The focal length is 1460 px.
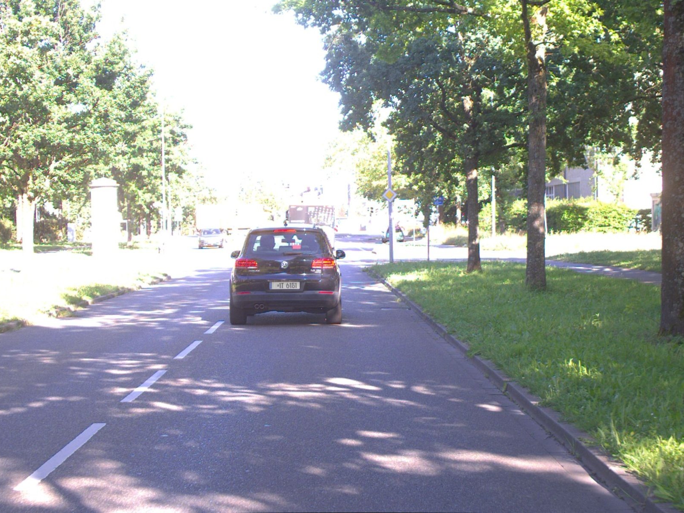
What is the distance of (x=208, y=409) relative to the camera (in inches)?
495

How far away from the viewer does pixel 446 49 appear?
122 ft

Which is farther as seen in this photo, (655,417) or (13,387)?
(13,387)

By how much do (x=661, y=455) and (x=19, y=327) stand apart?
1703 centimetres

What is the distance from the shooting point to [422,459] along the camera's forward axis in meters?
9.78

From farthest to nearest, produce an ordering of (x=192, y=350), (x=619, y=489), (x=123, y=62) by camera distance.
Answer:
1. (x=123, y=62)
2. (x=192, y=350)
3. (x=619, y=489)

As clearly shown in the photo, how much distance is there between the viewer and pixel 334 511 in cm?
797

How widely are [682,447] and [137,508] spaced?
10.9 ft

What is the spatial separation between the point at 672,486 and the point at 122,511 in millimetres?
2981

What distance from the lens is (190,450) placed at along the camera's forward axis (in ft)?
33.4

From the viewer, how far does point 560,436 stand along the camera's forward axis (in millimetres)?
10953

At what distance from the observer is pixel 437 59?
37.2 metres

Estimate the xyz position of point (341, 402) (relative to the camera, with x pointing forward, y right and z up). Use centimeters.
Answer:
(1297, 0, -129)

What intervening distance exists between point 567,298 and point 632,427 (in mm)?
16296

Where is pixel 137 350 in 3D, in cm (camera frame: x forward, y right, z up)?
(1881, -263, -119)

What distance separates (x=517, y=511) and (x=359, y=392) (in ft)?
19.3

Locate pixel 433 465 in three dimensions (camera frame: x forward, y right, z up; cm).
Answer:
(957, 60, -136)

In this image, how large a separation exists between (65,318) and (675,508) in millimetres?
20974

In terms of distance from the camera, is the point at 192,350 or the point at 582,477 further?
the point at 192,350

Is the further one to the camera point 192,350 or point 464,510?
point 192,350

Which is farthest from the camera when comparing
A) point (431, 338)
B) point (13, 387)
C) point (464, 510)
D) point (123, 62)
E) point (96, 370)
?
point (123, 62)

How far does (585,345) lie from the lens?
16166mm

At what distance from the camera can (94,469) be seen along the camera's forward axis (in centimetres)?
931
